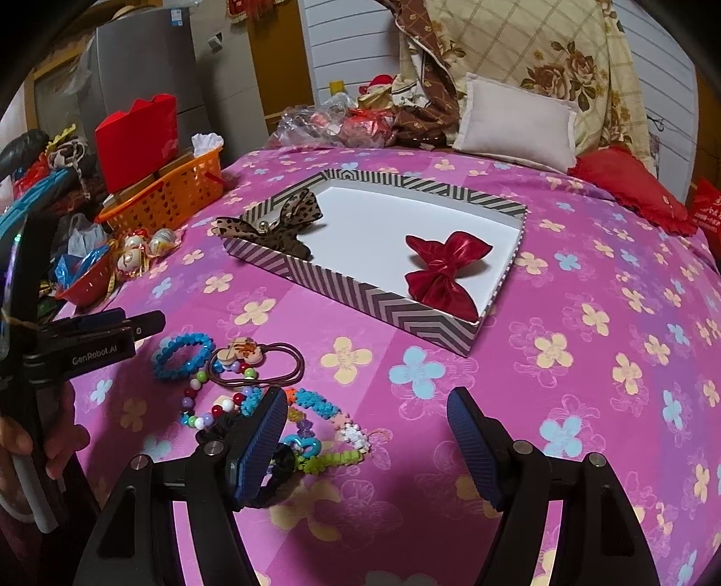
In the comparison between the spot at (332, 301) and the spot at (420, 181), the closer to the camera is the spot at (332, 301).
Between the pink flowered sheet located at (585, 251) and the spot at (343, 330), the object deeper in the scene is the pink flowered sheet located at (585, 251).
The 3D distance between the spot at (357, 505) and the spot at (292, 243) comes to 10.3 in.
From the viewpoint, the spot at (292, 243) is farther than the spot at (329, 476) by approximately 5.8 in.
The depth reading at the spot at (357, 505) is 5.3 in.
